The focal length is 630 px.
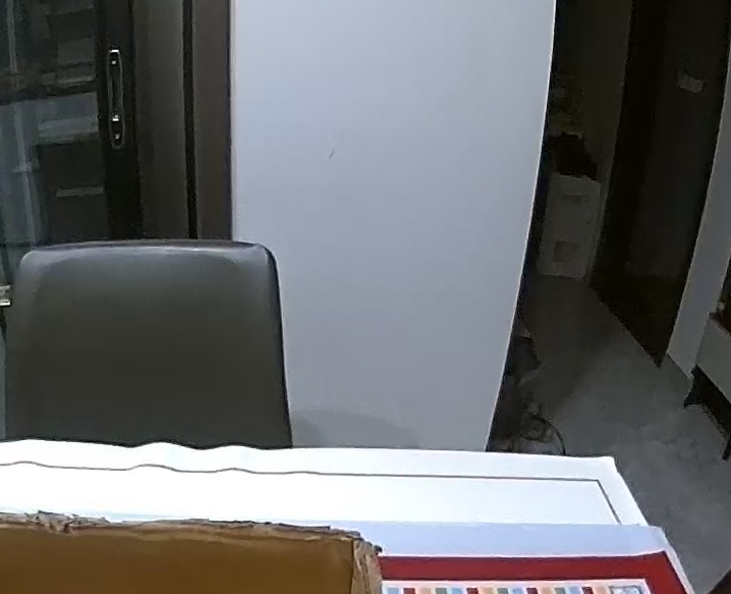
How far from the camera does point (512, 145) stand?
119.6cm

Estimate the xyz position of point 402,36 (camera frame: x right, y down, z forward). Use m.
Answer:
(0.080, -0.492, 1.105)

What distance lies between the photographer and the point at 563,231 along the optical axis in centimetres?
336.7

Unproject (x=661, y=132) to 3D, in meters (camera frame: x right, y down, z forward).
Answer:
(1.409, -0.864, 2.735)

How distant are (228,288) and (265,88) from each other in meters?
0.516

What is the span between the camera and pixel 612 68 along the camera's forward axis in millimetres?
3083

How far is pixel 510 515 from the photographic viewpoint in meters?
0.513

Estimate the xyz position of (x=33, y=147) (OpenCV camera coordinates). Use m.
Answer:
(-0.704, -0.373, 1.232)

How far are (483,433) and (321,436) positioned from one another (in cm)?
38.4

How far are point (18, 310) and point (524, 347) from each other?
1.735m

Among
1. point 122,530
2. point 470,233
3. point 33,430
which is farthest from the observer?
point 470,233

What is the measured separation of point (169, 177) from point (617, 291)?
2529mm

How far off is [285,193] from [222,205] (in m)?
0.126

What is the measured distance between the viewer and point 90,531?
250 millimetres

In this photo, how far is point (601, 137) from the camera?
10.649ft

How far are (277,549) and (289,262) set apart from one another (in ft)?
3.351

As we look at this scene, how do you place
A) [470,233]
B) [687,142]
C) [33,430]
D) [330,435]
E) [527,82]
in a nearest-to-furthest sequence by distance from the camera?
[33,430] < [527,82] < [470,233] < [330,435] < [687,142]

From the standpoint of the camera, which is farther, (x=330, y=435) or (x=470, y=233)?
(x=330, y=435)

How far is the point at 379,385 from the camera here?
4.526 feet

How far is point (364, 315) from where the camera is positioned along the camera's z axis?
1.312 metres

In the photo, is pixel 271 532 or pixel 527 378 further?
pixel 527 378

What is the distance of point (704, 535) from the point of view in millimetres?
1564

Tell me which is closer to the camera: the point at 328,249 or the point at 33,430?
the point at 33,430
